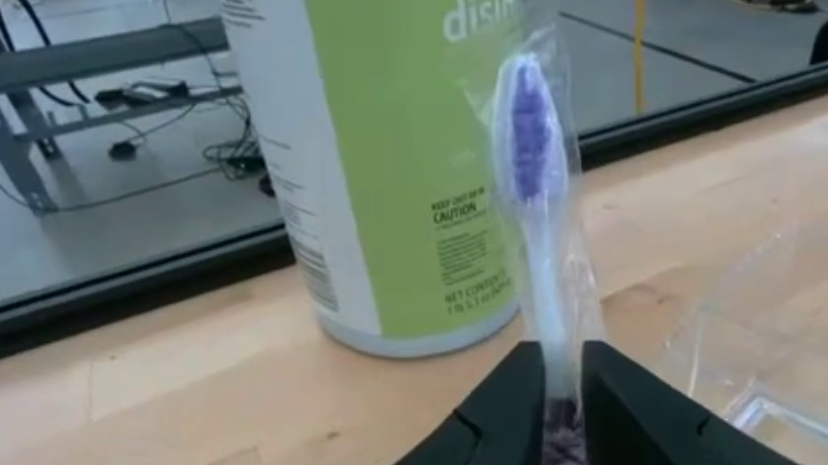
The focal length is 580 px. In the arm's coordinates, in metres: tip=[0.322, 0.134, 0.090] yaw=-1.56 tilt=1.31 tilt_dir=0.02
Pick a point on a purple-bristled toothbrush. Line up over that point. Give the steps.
Purple-bristled toothbrush: at (535, 219)
Spot straight below the gripper: (557, 360)
Error right in the image ≈ -0.004 m
Error up in the image ≈ 0.010 m
Image right, in the arm's axes = (cos(yaw), sin(yaw)) = (cos(-1.56), sin(-1.56)) = (0.011, -1.000)
Image up, in the arm's axes = (-sin(yaw), cos(yaw)) = (1.000, 0.011)
Move = error right * image right + error up * image up = -0.004 * (0.011, -1.000) + 0.010 * (1.000, 0.011) = (0.010, 0.004) m
Target = tip + move = (0.322, 0.134) + (0.010, 0.004) = (0.332, 0.138) m
Distance to move = sqrt(0.010^2 + 0.004^2) = 0.011 m
Lined up already (within 0.02 m)? 0.011 < 0.02, so yes
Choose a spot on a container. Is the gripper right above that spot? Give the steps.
Container: at (381, 111)
Spot straight below the gripper: (557, 360)
Error right in the image ≈ -0.049 m
Error up in the image ≈ 0.100 m
Image right, in the arm's axes = (cos(yaw), sin(yaw)) = (cos(-1.56), sin(-1.56)) = (0.011, -1.000)
Image up, in the arm's axes = (-sin(yaw), cos(yaw)) = (1.000, 0.011)
Move = error right * image right + error up * image up = -0.049 * (0.011, -1.000) + 0.100 * (1.000, 0.011) = (0.099, 0.050) m
Target = tip + move = (0.322, 0.134) + (0.099, 0.050) = (0.421, 0.184) m
Distance to move = sqrt(0.099^2 + 0.050^2) = 0.111 m
Lined up (within 0.02 m)? 0.111 >= 0.02, so no
